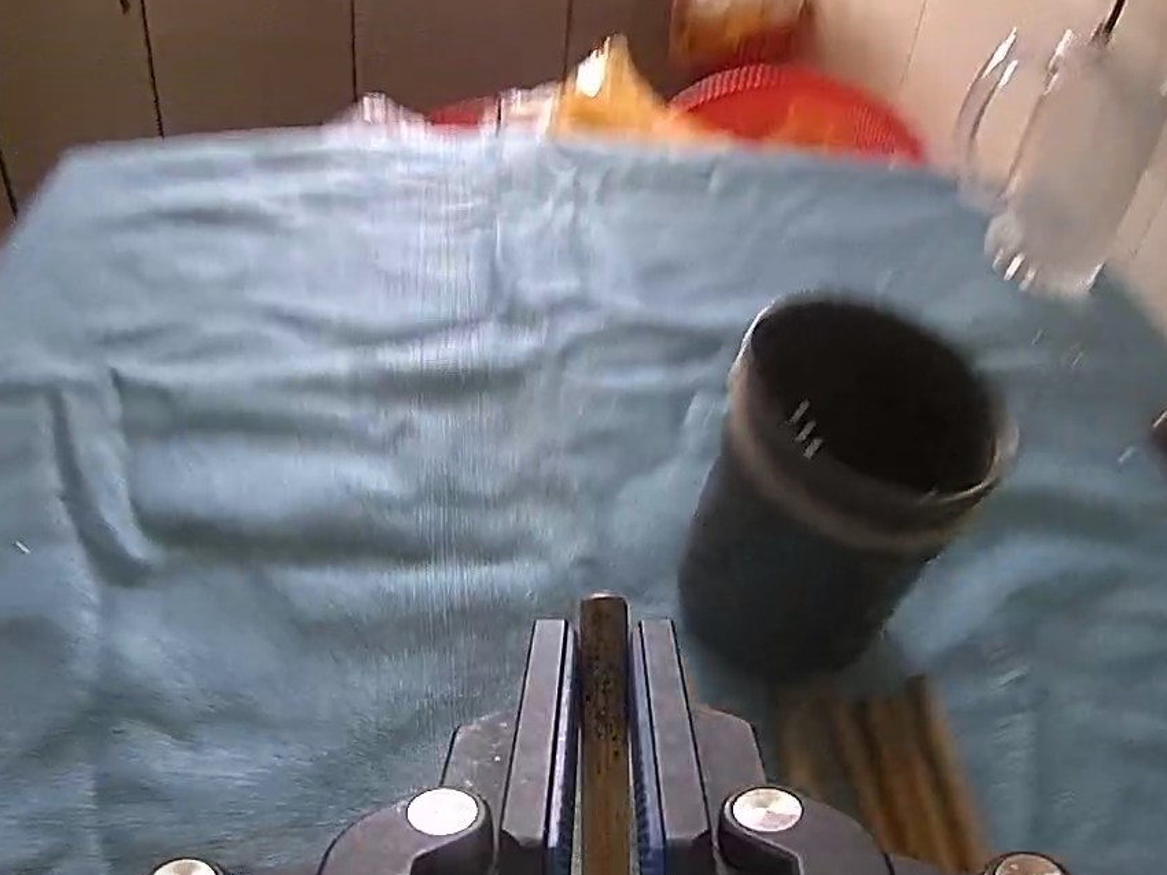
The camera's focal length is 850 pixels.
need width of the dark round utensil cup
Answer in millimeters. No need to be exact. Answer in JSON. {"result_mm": 67}
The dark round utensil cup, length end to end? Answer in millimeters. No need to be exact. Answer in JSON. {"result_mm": 122}
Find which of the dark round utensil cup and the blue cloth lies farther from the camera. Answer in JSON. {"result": "blue cloth"}
